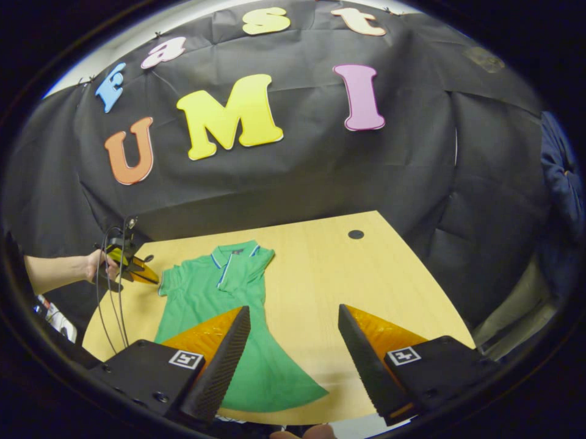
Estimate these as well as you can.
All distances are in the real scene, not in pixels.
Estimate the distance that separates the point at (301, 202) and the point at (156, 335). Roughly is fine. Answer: about 27 inches
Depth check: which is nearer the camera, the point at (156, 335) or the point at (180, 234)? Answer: the point at (156, 335)
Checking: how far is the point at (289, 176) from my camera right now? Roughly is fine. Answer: about 26 inches
